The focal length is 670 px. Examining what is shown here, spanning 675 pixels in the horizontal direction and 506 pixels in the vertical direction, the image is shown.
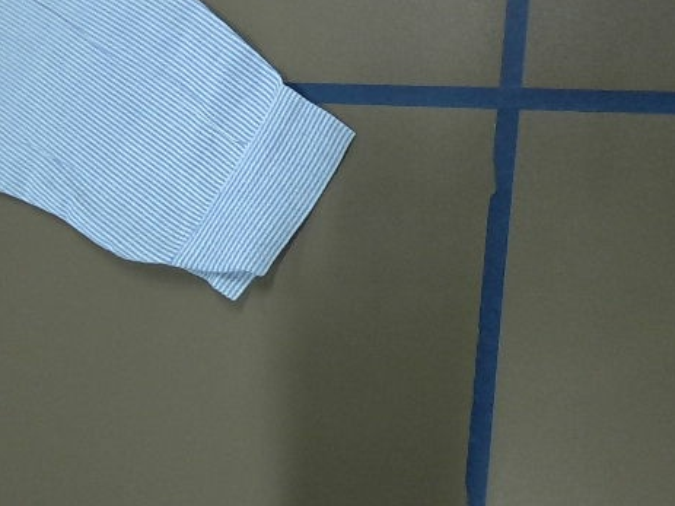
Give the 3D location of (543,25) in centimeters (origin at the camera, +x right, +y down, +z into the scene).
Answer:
(9.5, -10.5, 30.9)

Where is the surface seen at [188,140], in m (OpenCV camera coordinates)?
(-0.077, -0.058, 0.348)

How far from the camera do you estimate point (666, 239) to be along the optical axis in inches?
11.58

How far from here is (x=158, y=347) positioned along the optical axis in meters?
0.35

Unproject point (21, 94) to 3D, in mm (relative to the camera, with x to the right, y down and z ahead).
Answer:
(-175, -88, 376)

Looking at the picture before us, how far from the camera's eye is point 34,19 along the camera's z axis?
0.38m

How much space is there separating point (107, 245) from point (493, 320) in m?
0.20

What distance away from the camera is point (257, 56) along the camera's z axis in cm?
33.8

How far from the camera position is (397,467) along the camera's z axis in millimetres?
320

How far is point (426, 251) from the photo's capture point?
320 millimetres

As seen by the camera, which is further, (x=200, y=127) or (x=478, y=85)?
(x=200, y=127)

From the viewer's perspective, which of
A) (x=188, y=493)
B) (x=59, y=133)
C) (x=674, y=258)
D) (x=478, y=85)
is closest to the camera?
(x=674, y=258)

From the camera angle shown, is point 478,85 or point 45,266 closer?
point 478,85

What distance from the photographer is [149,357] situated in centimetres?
35.4

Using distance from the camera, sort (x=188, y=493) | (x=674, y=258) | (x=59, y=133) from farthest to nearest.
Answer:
(x=59, y=133), (x=188, y=493), (x=674, y=258)

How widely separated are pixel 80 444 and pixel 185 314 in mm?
92

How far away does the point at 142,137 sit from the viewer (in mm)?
357

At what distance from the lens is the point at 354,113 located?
33.1cm

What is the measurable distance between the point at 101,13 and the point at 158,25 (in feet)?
0.12

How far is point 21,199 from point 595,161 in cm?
29.9

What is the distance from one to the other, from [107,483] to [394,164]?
224 mm

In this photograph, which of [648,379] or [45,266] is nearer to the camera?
[648,379]

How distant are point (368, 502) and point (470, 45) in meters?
0.22
